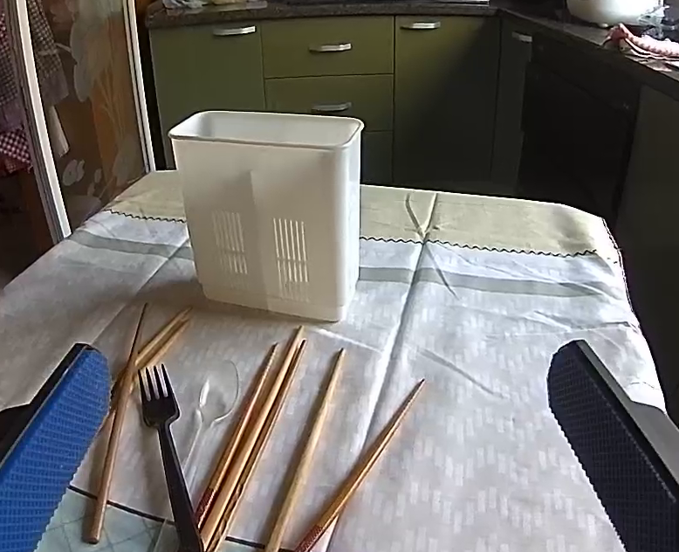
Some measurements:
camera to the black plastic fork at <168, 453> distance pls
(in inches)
12.9 in.
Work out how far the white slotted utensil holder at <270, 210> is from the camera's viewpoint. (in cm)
39.9 cm.
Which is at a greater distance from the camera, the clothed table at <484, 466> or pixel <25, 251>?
Pixel <25, 251>.
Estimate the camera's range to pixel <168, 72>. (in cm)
175.1 cm.
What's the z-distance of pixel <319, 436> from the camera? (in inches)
13.9 in.
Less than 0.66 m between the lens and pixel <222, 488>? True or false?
True.
